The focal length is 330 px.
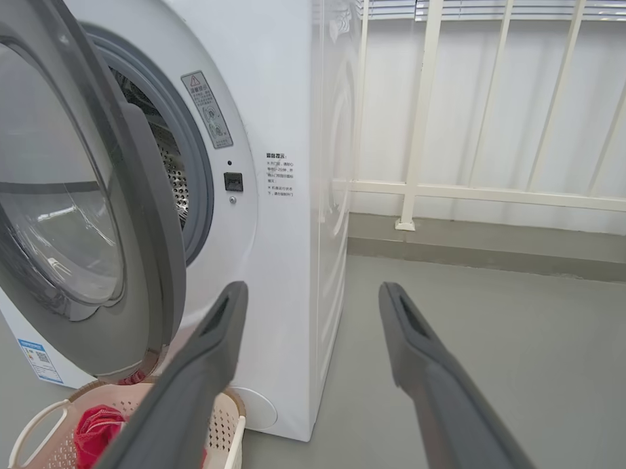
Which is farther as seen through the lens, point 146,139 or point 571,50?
point 571,50

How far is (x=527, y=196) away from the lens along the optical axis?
3.596ft

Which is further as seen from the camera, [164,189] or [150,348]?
[150,348]

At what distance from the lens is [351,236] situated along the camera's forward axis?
106.6cm

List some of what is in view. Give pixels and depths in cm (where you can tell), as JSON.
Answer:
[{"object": "steel drum", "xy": [175, 177]}, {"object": "washing machine", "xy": [289, 129], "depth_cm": 32.4}, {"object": "white railing", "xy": [480, 191], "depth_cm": 111.0}]

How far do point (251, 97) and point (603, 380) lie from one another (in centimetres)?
85.4

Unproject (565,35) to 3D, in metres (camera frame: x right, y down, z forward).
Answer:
(0.721, -0.570, 0.956)

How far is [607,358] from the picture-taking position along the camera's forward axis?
2.405ft

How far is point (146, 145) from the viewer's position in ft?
0.739

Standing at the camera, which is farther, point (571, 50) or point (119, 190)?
point (571, 50)

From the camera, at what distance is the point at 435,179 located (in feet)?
3.895

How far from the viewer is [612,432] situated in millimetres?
565

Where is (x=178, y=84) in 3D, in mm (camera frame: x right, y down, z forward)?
(-143, -158, 343)

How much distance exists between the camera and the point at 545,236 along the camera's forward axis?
120.9 cm

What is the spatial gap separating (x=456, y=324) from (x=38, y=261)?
0.861m

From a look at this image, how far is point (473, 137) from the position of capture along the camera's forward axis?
1110 mm

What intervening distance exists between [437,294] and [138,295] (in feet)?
2.844

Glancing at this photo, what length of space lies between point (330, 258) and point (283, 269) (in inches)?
6.50
